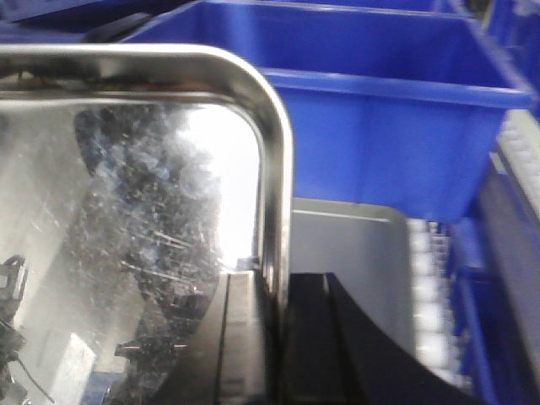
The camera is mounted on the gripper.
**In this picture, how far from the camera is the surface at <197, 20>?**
72.0 cm

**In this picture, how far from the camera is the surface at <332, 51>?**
74.0 cm

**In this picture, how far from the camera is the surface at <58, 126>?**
15.4 cm

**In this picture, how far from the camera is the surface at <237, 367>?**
8.2 cm

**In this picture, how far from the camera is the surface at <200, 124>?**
13.9 cm

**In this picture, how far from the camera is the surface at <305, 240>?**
44.9 cm

